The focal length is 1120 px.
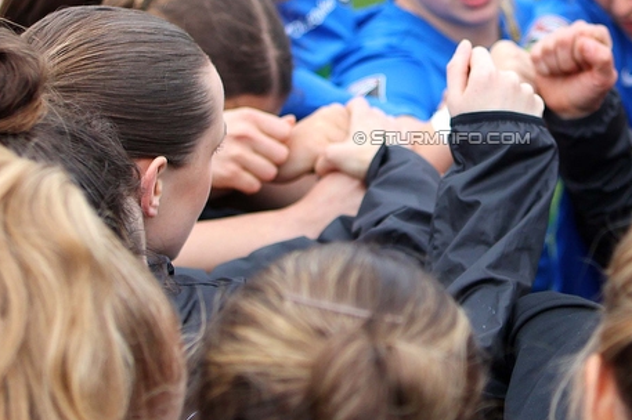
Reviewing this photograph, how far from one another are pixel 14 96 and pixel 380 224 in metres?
0.86

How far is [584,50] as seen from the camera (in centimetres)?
262

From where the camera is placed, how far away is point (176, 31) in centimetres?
224

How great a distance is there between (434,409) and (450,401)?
3 centimetres

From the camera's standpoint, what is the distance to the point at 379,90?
12.0 ft

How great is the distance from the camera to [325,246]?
1.54 meters

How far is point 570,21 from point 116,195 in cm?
232

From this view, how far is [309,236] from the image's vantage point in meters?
2.72

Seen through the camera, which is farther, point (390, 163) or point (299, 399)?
point (390, 163)

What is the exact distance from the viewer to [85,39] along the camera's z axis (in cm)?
215

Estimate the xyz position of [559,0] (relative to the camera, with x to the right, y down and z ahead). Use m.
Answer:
(0.92, -0.80, 4.17)

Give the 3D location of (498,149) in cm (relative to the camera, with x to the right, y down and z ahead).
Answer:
(36, -12, 222)

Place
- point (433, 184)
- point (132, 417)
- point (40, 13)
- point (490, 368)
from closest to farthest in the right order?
1. point (132, 417)
2. point (490, 368)
3. point (433, 184)
4. point (40, 13)

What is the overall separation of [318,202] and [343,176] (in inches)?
4.2

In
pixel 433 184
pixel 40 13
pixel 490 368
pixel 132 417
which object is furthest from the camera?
pixel 40 13

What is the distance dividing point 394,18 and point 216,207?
1190 millimetres

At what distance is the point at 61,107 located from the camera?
1962 millimetres

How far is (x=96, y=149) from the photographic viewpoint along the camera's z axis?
191 cm

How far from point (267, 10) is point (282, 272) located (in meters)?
1.72

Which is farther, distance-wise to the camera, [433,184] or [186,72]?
[433,184]

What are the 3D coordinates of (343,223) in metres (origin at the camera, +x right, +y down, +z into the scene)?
(0.06, 0.03, 2.58)

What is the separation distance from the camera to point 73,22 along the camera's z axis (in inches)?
86.3
